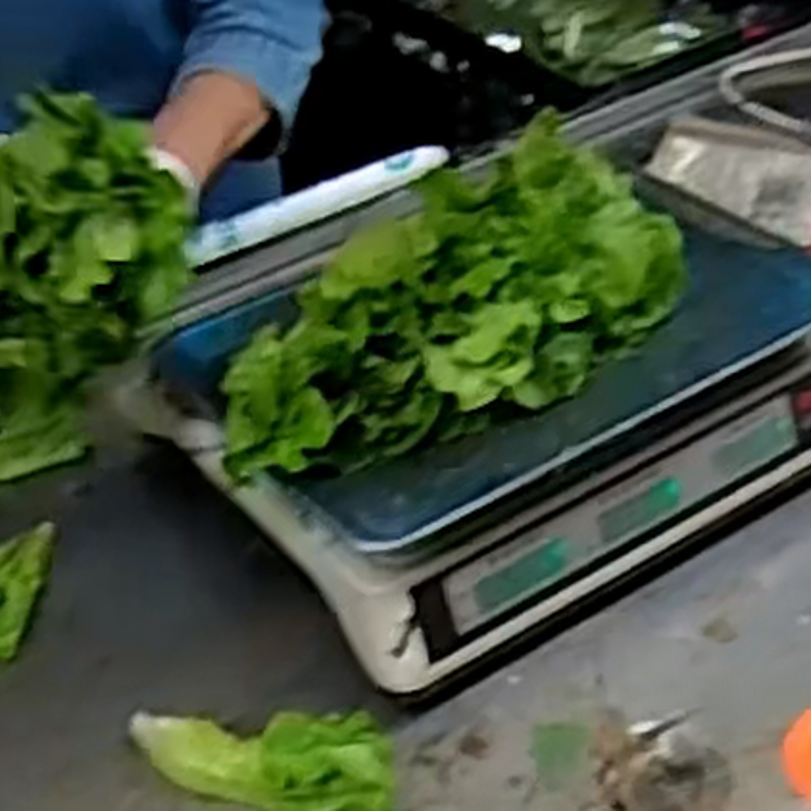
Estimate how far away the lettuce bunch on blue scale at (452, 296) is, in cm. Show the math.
Endpoints: (235, 480), (631, 181)
True size ≈ 24.5 cm
Size in pixels = √((631 - 235)² + (480 - 181)²) = 496 px
Focal length ≈ 1460 px
Distance = focal length · true size / size in pixels = 1460 · 24.5 / 496 = 72.1 cm
